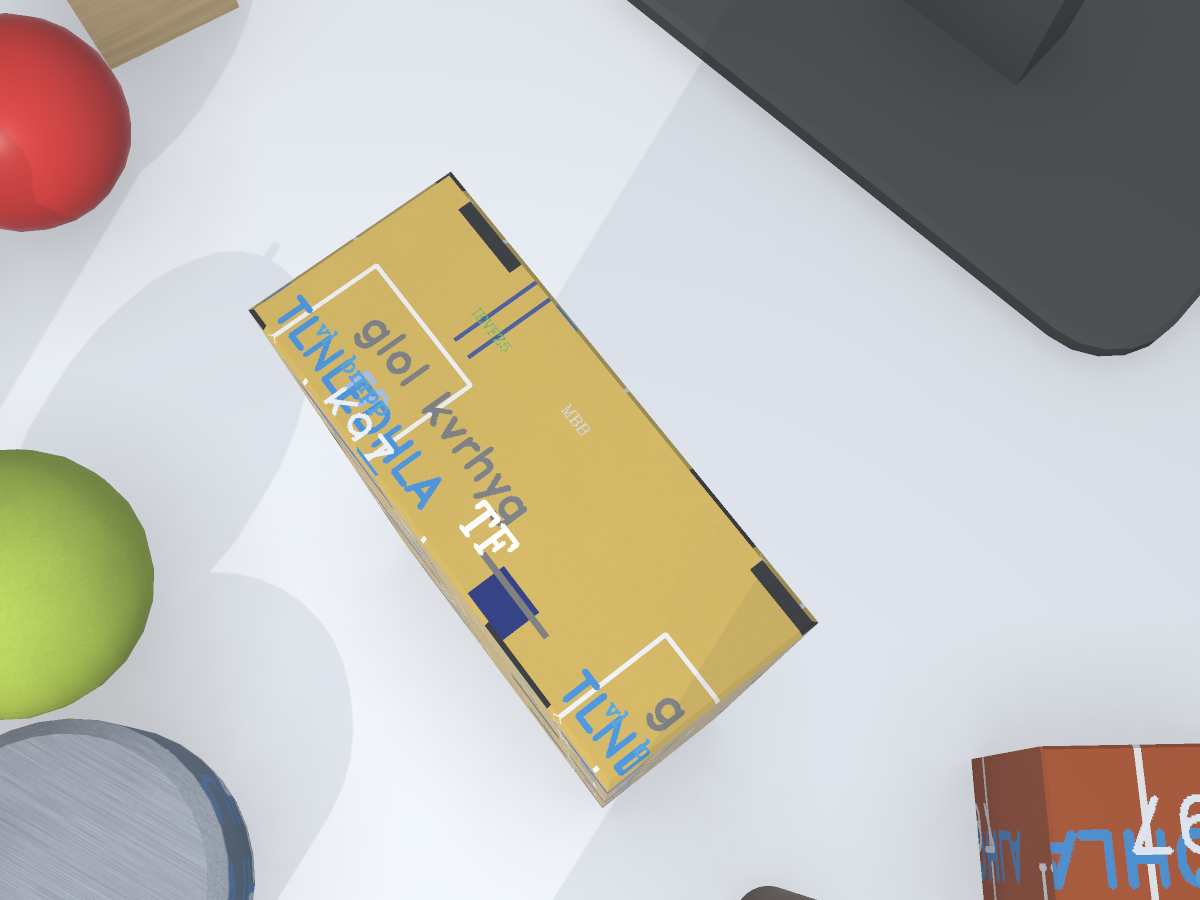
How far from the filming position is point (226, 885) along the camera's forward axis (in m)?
0.335

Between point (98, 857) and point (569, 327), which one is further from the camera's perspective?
point (98, 857)

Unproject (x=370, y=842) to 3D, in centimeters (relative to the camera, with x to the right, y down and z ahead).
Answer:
(-6.2, 10.6, 36.8)

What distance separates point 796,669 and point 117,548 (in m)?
0.184

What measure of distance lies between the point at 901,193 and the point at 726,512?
0.232 m

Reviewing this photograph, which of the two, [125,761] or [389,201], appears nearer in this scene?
[125,761]

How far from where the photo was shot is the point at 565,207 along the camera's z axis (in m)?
0.419

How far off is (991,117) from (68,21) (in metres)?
0.292

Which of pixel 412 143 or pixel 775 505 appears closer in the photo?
pixel 775 505

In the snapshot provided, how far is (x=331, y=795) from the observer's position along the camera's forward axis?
1.219 ft

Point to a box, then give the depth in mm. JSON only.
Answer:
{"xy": [532, 486], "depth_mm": 206}

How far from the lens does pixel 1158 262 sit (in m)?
0.403

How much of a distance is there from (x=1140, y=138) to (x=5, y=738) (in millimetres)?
363

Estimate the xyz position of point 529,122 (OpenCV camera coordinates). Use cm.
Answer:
(-2.2, -10.3, 42.6)

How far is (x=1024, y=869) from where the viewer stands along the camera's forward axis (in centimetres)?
32.9

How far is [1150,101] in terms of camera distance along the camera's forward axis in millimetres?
418

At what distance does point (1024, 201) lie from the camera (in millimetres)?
409

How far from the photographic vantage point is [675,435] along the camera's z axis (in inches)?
15.71
